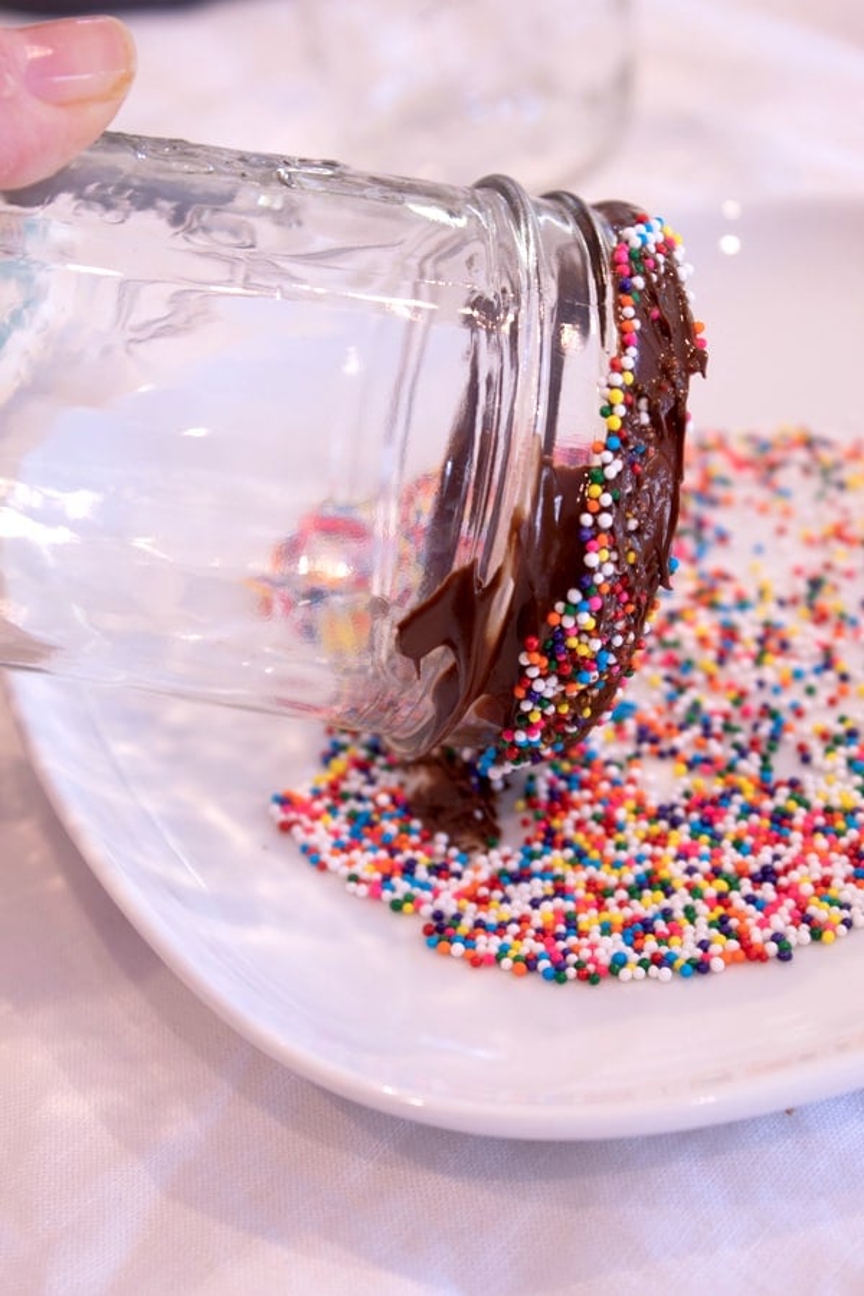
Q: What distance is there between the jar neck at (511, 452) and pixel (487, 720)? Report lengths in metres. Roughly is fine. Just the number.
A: 0.03
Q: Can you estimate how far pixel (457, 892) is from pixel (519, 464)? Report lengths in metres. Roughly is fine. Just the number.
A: 0.06
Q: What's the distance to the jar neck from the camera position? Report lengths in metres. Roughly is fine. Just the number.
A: 0.23
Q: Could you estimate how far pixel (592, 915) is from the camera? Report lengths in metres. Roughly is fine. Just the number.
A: 0.25
